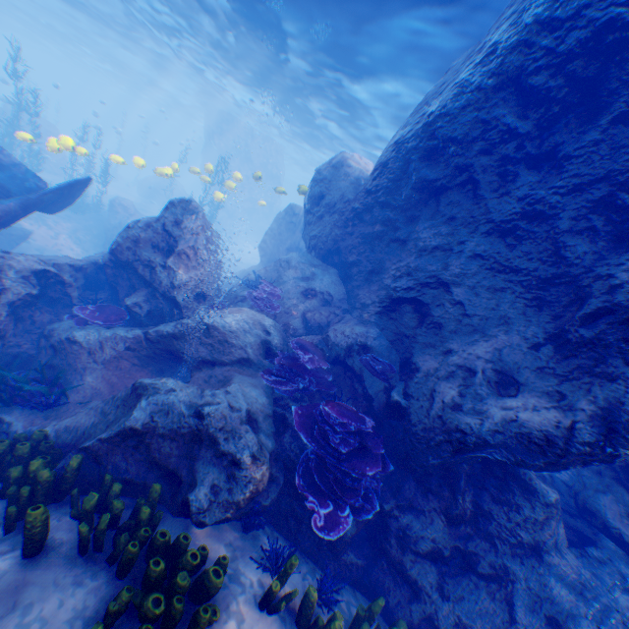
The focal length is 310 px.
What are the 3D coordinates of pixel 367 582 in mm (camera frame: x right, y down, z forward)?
(918, 4677, 5492)

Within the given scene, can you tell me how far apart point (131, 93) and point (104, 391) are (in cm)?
6906

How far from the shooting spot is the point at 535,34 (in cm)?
541

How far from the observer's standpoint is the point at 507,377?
5.24 metres

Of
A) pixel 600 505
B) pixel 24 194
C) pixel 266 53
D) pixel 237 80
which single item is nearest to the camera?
pixel 600 505

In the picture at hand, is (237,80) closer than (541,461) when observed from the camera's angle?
No

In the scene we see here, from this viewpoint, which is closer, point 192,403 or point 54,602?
point 54,602

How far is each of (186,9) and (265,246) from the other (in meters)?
12.4

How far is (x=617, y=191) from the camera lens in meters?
4.93

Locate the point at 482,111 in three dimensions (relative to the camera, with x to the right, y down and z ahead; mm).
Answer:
(3313, -4013, 6219)

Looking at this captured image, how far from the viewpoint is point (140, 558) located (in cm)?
378

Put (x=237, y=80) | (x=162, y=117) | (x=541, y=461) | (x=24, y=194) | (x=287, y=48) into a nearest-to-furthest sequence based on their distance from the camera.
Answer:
(x=541, y=461)
(x=24, y=194)
(x=287, y=48)
(x=237, y=80)
(x=162, y=117)

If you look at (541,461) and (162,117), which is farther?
(162,117)

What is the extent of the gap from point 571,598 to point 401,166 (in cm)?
859

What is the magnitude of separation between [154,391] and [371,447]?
3644 mm

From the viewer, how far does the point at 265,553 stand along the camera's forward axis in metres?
4.52

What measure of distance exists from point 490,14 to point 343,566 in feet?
44.1

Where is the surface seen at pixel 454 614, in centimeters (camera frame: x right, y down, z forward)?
(213, 457, 479)

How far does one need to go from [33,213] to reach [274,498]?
2168 centimetres

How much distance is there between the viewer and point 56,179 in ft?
93.1

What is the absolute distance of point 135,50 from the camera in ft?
89.0

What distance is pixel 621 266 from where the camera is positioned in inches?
181

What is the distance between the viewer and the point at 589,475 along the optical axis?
5.89 meters
